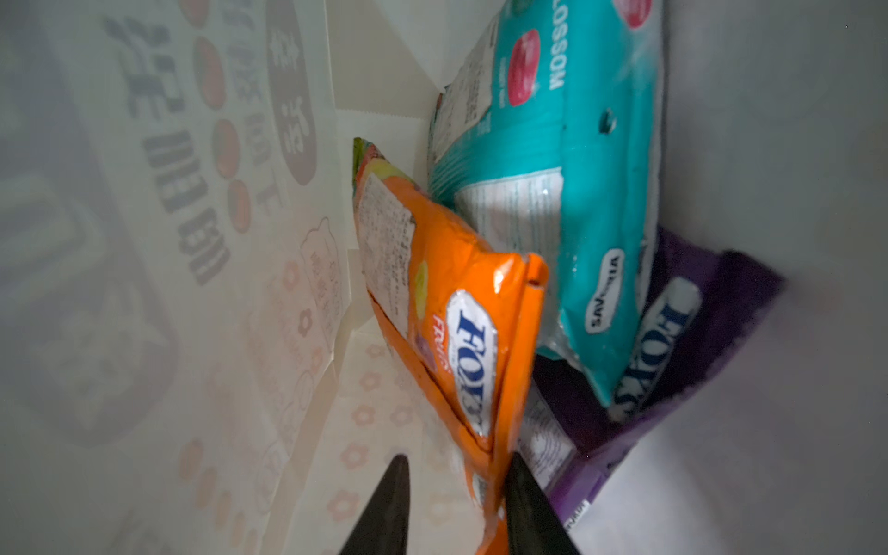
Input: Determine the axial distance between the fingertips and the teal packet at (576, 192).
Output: Around 1.7 cm forward.
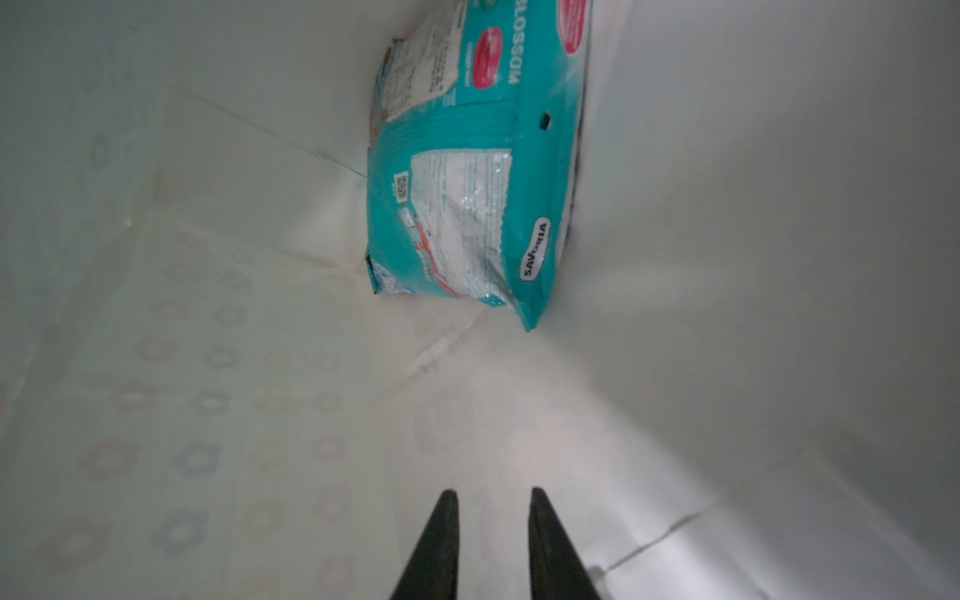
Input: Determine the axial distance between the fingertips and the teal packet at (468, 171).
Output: Around 8.8 cm forward.
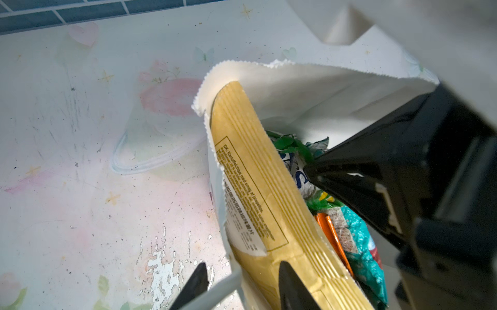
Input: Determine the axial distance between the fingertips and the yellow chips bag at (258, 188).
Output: Around 2.9 cm forward.
